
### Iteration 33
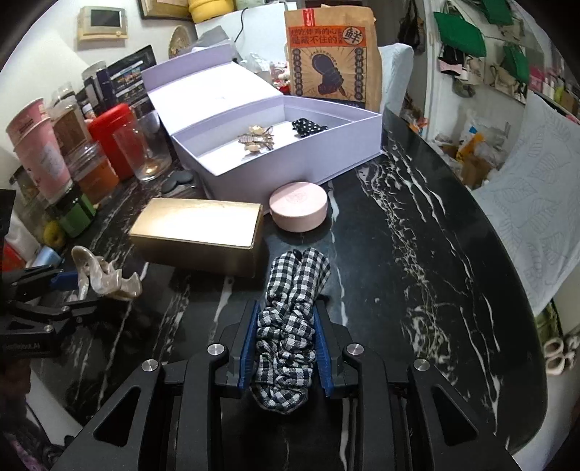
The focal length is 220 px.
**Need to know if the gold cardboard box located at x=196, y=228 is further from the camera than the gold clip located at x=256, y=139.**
no

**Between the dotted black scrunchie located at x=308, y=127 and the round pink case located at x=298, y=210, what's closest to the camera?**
round pink case

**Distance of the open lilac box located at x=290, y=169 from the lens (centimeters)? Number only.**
19.8


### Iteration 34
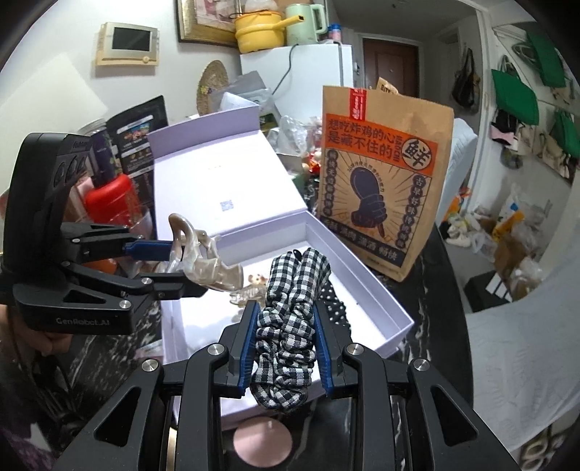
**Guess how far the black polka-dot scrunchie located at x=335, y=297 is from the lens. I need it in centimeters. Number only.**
24.2

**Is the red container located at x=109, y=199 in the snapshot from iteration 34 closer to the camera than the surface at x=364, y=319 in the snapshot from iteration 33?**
no


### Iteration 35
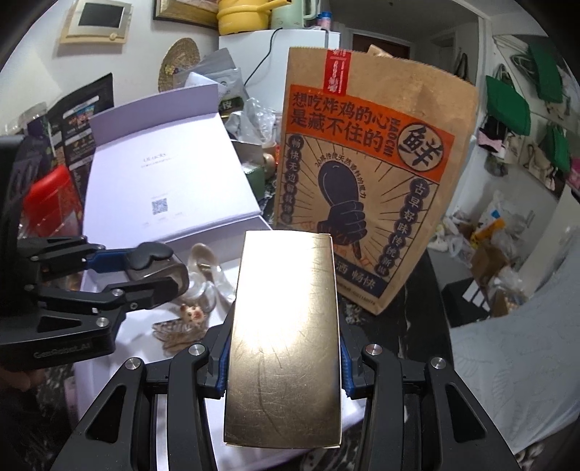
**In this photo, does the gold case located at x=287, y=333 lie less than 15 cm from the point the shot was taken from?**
yes


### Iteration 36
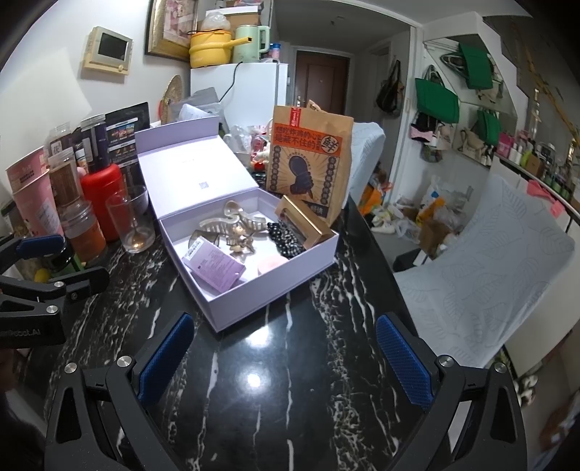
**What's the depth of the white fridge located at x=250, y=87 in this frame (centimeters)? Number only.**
90.1

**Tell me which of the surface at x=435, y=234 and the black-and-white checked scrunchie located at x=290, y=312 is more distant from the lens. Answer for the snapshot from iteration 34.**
surface at x=435, y=234

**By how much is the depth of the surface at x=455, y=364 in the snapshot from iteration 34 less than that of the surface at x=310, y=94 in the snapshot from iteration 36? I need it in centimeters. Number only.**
297.1

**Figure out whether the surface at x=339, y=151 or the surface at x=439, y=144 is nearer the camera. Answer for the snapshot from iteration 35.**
surface at x=439, y=144

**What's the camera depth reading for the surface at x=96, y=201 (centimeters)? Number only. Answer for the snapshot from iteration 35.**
20.5

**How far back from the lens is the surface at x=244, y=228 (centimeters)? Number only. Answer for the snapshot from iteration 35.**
25.1

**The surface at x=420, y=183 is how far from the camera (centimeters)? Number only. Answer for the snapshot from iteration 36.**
186.1

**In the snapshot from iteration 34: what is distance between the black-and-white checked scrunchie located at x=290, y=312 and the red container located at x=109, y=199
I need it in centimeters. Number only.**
35.6

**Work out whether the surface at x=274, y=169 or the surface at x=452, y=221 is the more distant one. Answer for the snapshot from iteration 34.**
surface at x=452, y=221

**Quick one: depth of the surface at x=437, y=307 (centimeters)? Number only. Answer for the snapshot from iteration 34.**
23.9

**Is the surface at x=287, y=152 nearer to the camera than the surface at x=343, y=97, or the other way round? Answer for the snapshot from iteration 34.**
surface at x=343, y=97

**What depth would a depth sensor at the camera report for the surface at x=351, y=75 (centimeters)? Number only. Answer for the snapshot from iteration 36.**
280.7

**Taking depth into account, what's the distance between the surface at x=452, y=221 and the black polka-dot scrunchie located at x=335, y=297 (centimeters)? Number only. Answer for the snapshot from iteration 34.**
177.3

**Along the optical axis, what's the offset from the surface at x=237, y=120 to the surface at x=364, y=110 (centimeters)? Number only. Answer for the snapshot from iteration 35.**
-22.0

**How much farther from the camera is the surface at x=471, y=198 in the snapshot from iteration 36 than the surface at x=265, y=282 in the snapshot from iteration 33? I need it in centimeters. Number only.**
134.3

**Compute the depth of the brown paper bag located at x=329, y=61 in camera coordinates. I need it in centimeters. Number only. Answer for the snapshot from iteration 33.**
27.3

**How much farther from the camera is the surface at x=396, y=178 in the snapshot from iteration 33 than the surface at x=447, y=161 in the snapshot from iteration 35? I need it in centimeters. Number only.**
11.6

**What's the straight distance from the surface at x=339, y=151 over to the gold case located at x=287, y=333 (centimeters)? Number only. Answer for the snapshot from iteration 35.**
14.4

